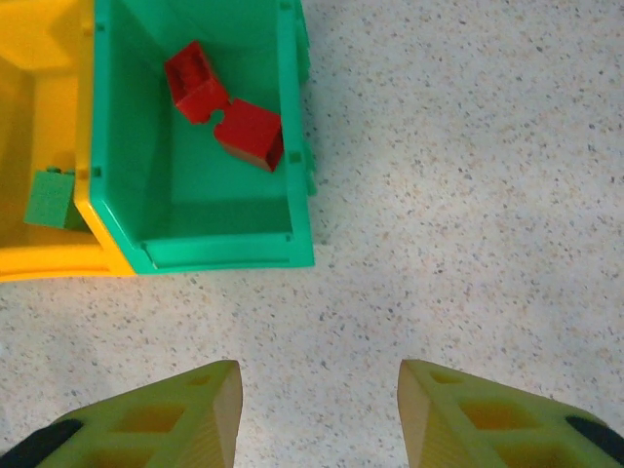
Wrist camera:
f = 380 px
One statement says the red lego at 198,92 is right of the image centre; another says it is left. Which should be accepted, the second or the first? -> The second
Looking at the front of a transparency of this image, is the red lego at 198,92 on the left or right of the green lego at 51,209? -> Right
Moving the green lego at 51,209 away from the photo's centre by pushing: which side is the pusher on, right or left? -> Right
